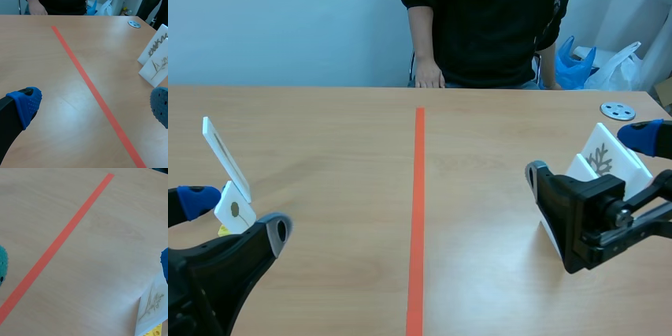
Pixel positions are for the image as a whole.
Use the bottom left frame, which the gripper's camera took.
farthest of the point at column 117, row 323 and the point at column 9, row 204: the point at column 9, row 204
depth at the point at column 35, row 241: 41.3cm
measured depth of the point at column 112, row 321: 31.9cm
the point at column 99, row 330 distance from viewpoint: 31.1cm
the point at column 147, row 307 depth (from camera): 27.1cm
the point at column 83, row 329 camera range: 31.2cm
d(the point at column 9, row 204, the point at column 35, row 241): 13.7cm
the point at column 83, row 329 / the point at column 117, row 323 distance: 5.8cm
